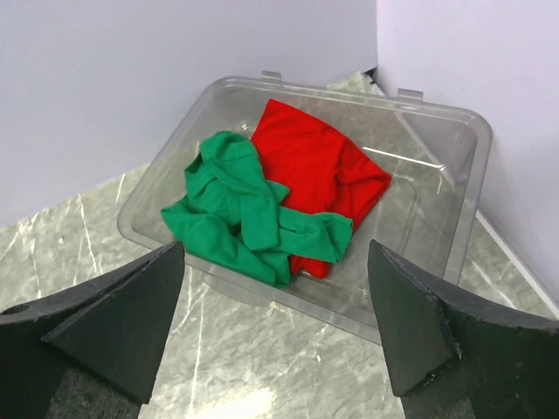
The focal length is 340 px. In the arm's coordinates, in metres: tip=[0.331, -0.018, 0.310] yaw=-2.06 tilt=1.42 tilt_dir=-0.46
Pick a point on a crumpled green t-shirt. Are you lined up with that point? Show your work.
Crumpled green t-shirt: at (245, 214)
Going straight down, the gripper lands at: (345, 353)
Gap right in the picture ~ -0.108 m
Gap up in the picture ~ 0.164 m
Picture right, in the arm's axes = (cos(yaw), sin(yaw)) = (cos(-2.06), sin(-2.06)) = (-0.470, -0.883)
Picture up, in the arm's axes = (-sin(yaw), cos(yaw)) = (0.883, -0.470)
Move = gap right * picture right + gap up * picture up = -0.108 * (-0.470, -0.883) + 0.164 * (0.883, -0.470) = (0.196, 0.018) m
New position = tip + move = (0.331, -0.018) + (0.196, 0.018) = (0.527, 0.000) m
Distance to move = sqrt(0.196**2 + 0.018**2) = 0.197 m
Lined up (within 0.02 m)? 0.197 >= 0.02, so no
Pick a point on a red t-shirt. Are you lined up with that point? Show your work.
Red t-shirt: at (319, 161)
Going straight down, the gripper lands at: (345, 353)
Gap right in the picture ~ -0.013 m
Gap up in the picture ~ 0.260 m
Picture right, in the arm's axes = (cos(yaw), sin(yaw)) = (cos(-2.06), sin(-2.06)) = (-0.470, -0.883)
Picture up, in the arm's axes = (-sin(yaw), cos(yaw)) = (0.883, -0.470)
Move = gap right * picture right + gap up * picture up = -0.013 * (-0.470, -0.883) + 0.260 * (0.883, -0.470) = (0.236, -0.111) m
New position = tip + move = (0.331, -0.018) + (0.236, -0.111) = (0.567, -0.129) m
Distance to move = sqrt(0.236**2 + (-0.111)**2) = 0.261 m
Lined up (within 0.02 m)? 0.261 >= 0.02, so no
